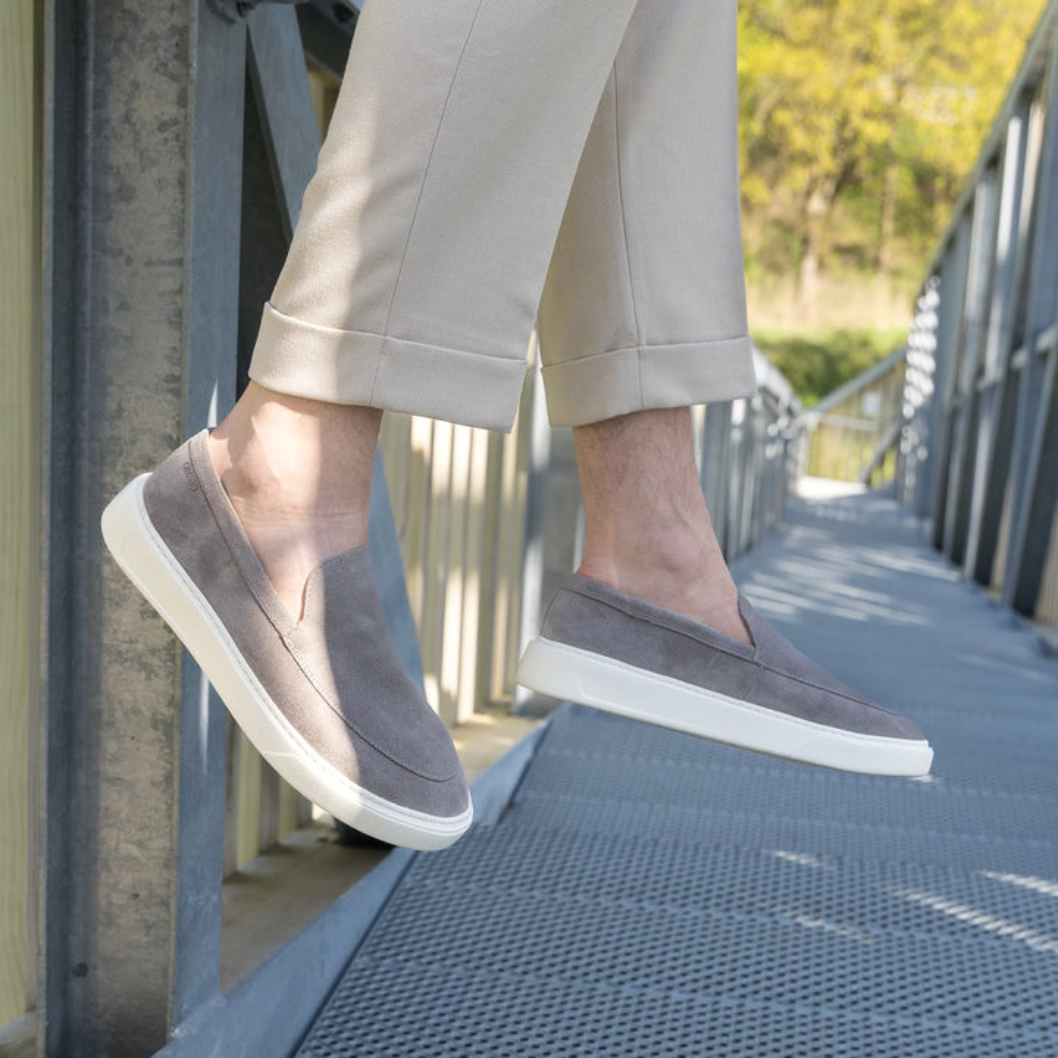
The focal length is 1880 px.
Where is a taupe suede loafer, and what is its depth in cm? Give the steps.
Pixel: (288, 660)
Edge pixels: (135, 481), (453, 839)
Apparent size = sqrt((453 - 135)^2 + (839 - 481)^2) = 479 px
Real size: about 28.6 cm
Distance from the camera = focal length * real size / apparent size = 1880 * 28.6 / 479 = 112.3 cm
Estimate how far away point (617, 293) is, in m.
1.243
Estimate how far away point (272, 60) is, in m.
1.263
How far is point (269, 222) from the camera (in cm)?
134.1
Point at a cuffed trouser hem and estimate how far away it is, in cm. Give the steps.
Pixel: (385, 372)
Edge pixels: (256, 348), (517, 396)
Apparent size = sqrt((517 - 256)^2 + (396 - 348)^2) = 265 px
Real size: about 15.2 cm
Distance from the camera = focal length * real size / apparent size = 1880 * 15.2 / 265 = 107.8 cm
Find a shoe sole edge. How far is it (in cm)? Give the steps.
Pixel: (711, 713)
Edge pixels: (520, 660), (929, 769)
Apparent size = sqrt((929 - 520)^2 + (769 - 660)^2) = 423 px
Real size: about 30.0 cm
Distance from the camera = focal length * real size / apparent size = 1880 * 30.0 / 423 = 133.3 cm
